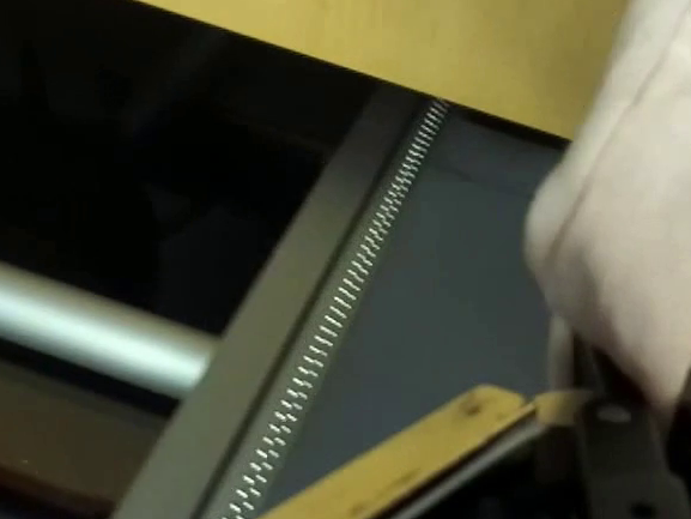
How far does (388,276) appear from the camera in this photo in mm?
443

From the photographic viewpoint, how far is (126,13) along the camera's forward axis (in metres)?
0.550

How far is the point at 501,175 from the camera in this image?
1.617 feet

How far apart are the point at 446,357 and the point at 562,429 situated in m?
0.287

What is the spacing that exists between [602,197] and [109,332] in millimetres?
333

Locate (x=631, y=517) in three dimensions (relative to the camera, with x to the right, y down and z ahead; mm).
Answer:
(31, 28, 92)

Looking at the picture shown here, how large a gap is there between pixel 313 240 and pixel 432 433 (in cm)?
34.2

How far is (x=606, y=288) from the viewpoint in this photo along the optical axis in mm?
135

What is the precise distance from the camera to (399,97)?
1.711 ft

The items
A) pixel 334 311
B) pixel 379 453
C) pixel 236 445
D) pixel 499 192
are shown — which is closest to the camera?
pixel 379 453

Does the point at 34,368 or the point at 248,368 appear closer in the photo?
the point at 248,368

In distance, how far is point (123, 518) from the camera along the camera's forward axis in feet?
1.162

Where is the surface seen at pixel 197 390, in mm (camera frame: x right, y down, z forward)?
(-63, 57, 395)

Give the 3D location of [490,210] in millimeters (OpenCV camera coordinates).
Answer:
(80, -27, 479)

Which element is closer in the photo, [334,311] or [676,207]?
[676,207]

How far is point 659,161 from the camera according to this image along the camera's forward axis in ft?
0.438

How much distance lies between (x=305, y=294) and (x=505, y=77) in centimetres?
16.0

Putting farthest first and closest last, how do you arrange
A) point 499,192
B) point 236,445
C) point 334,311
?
point 499,192 → point 334,311 → point 236,445

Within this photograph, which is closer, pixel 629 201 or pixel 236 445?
pixel 629 201

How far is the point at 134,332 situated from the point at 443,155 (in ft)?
0.633

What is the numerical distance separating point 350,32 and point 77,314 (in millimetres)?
206

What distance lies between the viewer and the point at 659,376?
136 mm

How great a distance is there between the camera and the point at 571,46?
0.445 meters
